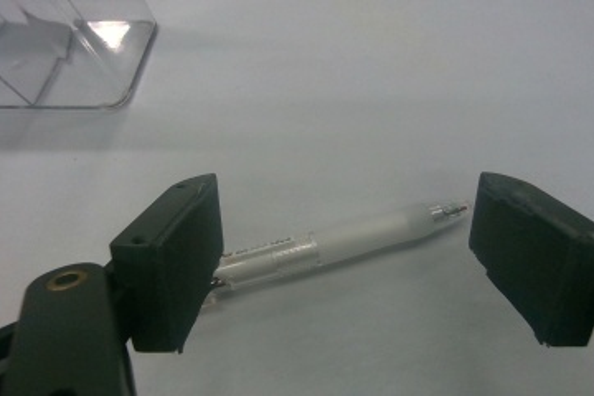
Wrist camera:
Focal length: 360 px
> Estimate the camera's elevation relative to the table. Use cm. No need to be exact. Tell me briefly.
The camera is 12 cm above the table.
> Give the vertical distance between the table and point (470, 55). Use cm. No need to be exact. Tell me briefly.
Point (470, 55) is 0 cm above the table.
